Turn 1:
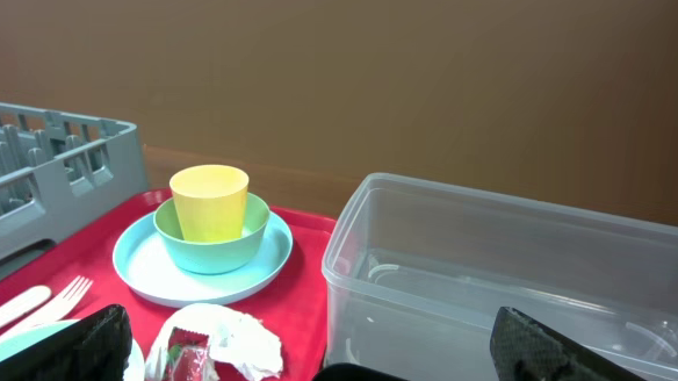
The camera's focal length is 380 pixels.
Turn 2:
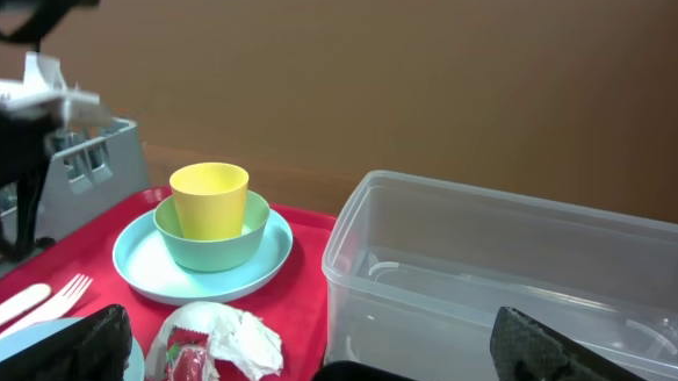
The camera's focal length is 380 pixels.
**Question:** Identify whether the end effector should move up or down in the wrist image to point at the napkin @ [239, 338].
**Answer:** down

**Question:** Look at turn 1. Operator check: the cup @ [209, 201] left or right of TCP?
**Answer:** left

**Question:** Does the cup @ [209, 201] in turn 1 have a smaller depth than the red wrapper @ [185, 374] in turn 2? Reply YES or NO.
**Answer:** NO

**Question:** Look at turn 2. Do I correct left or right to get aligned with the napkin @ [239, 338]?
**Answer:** left

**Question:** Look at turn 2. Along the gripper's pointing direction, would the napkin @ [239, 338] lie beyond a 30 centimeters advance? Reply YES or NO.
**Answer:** NO

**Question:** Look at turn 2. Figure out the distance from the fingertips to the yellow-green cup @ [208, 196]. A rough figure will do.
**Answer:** approx. 27 centimeters

